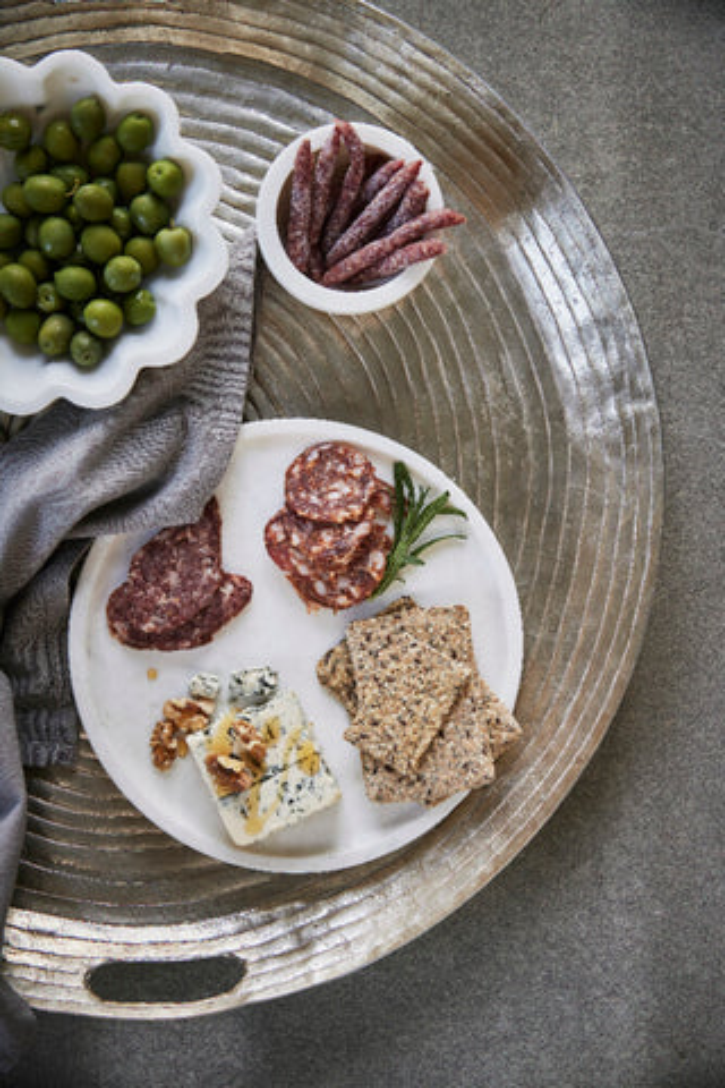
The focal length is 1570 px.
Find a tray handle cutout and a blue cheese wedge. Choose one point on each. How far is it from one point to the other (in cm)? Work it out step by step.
Tray handle cutout: at (166, 980), depth ≈ 89.2 cm
Blue cheese wedge: at (266, 774), depth ≈ 85.3 cm
Gap across the image ≈ 13.6 cm
Depth gap = 89.2 − 85.3 = 3.9 cm
Straight-line distance = √(gap across the image² + depth gap²) = √(13.6² + 3.9²) = 14.1 cm
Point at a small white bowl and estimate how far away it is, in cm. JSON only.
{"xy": [277, 245], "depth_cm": 83.3}
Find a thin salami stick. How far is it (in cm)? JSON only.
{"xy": [390, 243], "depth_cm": 82.8}
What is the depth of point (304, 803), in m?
0.858
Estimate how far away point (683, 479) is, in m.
0.963
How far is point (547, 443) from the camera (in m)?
0.900
